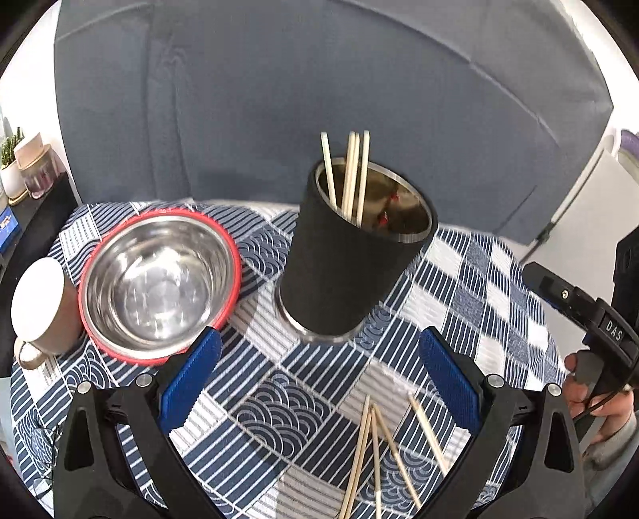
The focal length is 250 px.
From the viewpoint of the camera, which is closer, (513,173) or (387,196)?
(387,196)

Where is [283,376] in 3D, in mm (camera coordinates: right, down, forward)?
(-35, 117, 227)

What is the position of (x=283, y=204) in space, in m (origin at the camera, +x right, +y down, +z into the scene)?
(-0.055, -0.089, 0.384)

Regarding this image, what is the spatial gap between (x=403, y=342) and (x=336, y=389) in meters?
0.108

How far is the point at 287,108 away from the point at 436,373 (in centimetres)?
30.2

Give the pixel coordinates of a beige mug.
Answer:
[40,311]

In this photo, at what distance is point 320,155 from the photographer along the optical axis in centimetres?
32.1

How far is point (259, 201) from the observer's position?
0.371m

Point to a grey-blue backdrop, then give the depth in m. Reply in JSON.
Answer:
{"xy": [319, 80], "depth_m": 0.233}

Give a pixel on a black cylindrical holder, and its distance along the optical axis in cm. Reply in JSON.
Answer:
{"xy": [351, 254], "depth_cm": 16.4}

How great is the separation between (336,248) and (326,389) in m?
0.154

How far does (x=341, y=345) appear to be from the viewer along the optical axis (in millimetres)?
268

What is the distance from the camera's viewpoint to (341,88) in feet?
0.801

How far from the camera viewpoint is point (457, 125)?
29.0cm

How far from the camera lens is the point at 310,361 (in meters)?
0.246

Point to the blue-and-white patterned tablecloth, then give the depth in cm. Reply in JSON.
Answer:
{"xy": [471, 280], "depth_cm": 40.2}

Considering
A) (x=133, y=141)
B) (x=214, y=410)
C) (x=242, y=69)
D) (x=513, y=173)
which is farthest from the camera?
(x=513, y=173)

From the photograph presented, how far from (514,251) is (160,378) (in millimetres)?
750

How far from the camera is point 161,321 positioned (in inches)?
8.37

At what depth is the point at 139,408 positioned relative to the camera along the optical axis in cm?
4.8

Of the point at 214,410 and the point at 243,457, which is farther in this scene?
the point at 214,410
